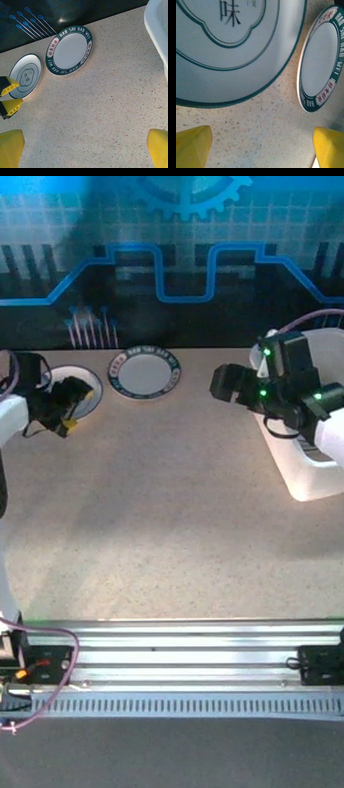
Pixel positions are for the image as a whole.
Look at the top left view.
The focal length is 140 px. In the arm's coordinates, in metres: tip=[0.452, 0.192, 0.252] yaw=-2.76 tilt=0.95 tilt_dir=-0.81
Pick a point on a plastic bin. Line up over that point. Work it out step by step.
Plastic bin: at (161, 45)
Going straight down, the gripper lands at: (136, 139)
Offset right in the image ≈ 0.064 m
Offset up in the image ≈ 0.090 m
Image right, in the arm's axes = (cos(yaw), sin(yaw)) = (cos(-2.76), sin(-2.76)) = (-0.928, -0.372)
Image up, in the arm's axes = (-sin(yaw), cos(yaw)) = (0.372, -0.928)
Move = offset right × image right + offset up × image up = 0.064 × (-0.928, -0.372) + 0.090 × (0.372, -0.928) = (-0.026, -0.107) m
Goal = tip + move = (0.452, 0.192) + (-0.026, -0.107) = (0.426, 0.085) m
Distance to move = √((-0.026)² + (-0.107)²) = 0.110 m
Lined up to begin with (within 0.02 m)? 0.110 ≥ 0.02, so no
